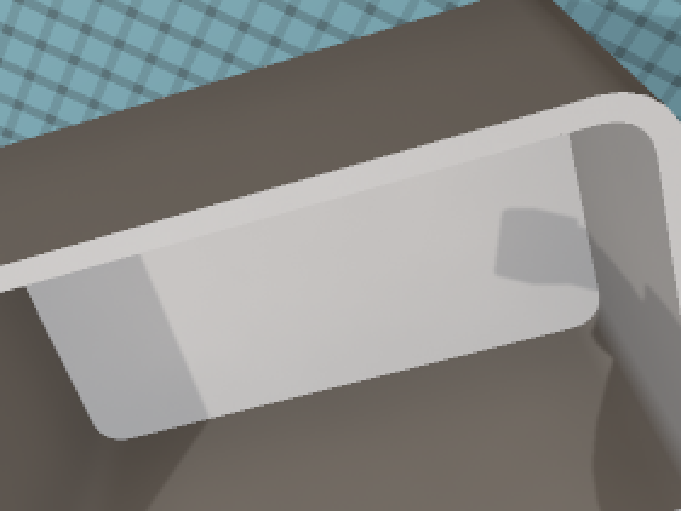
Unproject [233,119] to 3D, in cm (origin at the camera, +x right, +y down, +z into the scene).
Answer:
(-2.6, -3.3, 23.4)

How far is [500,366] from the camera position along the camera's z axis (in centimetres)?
30.1

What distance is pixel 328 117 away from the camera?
0.217 metres

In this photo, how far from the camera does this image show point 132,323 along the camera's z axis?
0.981ft

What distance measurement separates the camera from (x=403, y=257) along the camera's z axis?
0.293m

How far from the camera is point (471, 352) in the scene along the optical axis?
311mm

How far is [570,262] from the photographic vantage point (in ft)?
0.976

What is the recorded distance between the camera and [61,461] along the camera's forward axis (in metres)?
0.284

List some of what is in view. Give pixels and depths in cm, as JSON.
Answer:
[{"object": "bin", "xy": [316, 330], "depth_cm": 30.4}]

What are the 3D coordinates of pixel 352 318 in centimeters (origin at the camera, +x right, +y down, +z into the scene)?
(0.4, 2.0, 30.3)

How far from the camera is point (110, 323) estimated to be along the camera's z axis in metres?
0.299
